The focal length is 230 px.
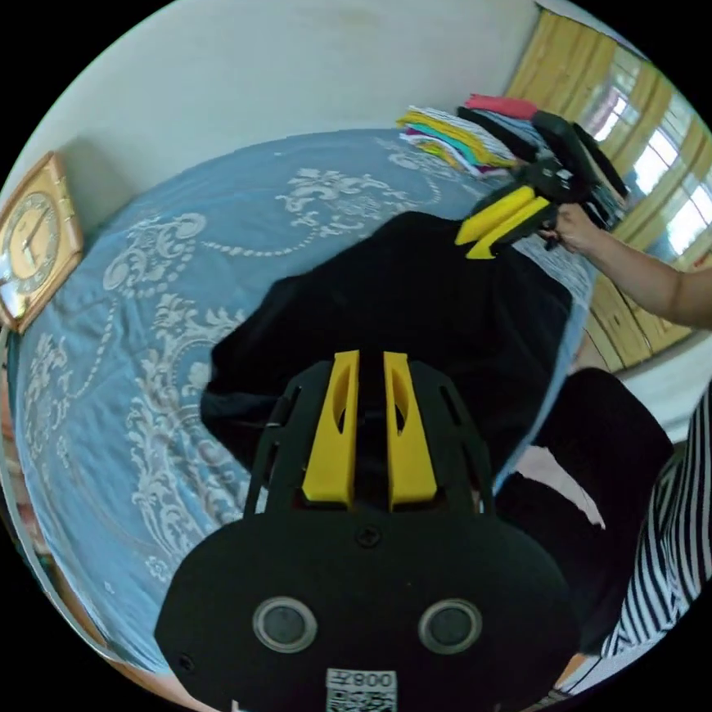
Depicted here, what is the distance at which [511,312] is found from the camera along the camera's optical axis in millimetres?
293

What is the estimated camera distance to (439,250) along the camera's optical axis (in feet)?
1.092

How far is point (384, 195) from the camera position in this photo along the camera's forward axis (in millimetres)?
402

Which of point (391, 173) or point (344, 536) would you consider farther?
point (391, 173)

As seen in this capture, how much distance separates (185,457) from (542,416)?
1.463 feet

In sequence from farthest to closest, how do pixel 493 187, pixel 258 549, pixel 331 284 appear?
pixel 493 187
pixel 331 284
pixel 258 549

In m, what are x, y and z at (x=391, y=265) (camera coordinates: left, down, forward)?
(-0.049, -0.127, 0.306)

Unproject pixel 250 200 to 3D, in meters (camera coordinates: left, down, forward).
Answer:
(0.202, -0.292, 0.353)

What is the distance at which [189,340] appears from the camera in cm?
24.4

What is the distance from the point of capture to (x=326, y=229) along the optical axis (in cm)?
33.9

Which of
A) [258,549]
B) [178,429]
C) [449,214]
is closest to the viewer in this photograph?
[258,549]

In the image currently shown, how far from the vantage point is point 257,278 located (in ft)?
0.945

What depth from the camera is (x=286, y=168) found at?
16.03 inches

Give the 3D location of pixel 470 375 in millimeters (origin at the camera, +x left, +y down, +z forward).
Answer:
(-135, 22, 248)

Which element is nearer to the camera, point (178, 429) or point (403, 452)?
point (403, 452)

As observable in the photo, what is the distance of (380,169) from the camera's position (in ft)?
1.477

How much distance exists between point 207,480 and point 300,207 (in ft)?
1.403

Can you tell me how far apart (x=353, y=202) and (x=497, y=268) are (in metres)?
0.287

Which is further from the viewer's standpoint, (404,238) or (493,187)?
(493,187)

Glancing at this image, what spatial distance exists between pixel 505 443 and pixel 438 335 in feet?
0.493

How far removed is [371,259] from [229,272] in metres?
0.203

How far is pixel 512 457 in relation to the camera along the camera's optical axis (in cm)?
20.9
